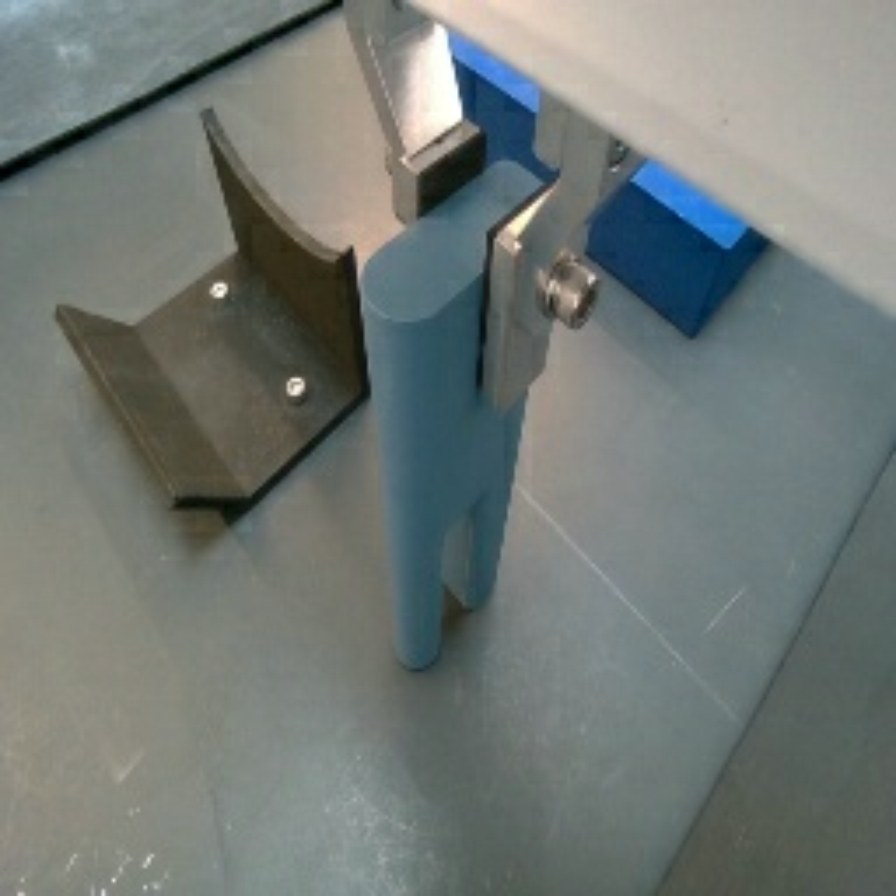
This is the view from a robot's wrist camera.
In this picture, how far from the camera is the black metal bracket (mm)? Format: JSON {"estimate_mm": 296}
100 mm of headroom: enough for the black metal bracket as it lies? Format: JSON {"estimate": true}
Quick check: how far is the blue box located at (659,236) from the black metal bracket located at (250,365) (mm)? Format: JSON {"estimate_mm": 230}
